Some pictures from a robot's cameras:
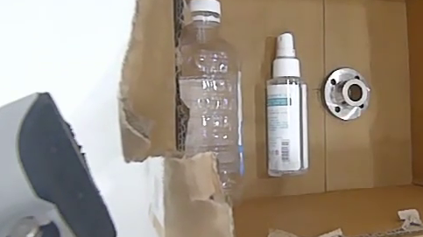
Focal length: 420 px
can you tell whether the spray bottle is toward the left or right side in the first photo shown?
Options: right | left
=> right
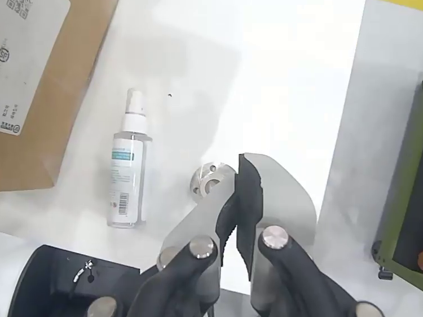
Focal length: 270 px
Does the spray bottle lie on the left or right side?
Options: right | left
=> left
